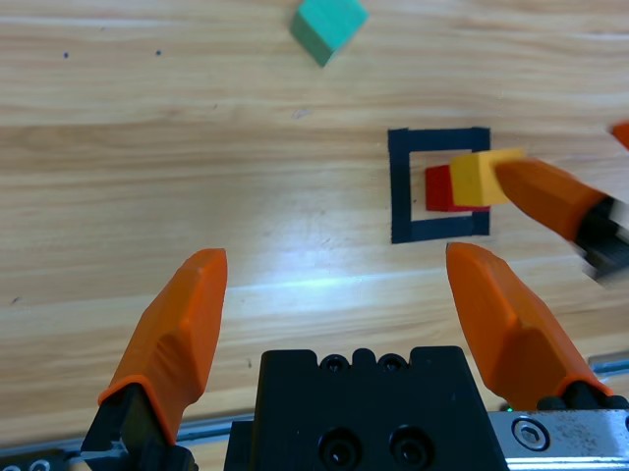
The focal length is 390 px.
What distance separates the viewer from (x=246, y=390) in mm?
345

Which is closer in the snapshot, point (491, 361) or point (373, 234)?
point (491, 361)

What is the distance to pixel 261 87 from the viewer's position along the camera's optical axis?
321 millimetres

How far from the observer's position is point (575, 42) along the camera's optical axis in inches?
14.55

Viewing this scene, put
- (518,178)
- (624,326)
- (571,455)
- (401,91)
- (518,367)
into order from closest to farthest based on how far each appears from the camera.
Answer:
(571,455) < (518,367) < (518,178) < (401,91) < (624,326)

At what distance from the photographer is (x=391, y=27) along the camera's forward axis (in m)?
0.34

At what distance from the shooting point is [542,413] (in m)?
0.07

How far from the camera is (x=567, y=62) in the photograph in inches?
14.58

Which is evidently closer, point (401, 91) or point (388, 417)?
point (388, 417)

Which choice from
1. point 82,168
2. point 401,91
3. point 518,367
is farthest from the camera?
point 401,91

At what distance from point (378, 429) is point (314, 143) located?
292mm

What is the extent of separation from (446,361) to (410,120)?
0.30m

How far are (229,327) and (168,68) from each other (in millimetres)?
220

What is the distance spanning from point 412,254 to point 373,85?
15.6cm

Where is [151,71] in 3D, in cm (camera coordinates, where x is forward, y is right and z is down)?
(30.4, -12.8, -13.3)

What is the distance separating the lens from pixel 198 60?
0.31 metres

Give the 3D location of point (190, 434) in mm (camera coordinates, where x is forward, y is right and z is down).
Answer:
(329, -106, 168)

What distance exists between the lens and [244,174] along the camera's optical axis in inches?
12.83

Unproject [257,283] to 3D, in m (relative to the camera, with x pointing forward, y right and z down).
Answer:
(0.337, -0.049, 0.039)

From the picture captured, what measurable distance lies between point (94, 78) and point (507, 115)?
1.183 ft

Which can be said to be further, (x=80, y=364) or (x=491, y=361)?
(x=80, y=364)

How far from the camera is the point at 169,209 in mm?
318

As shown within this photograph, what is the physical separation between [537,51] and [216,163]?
1.042 ft
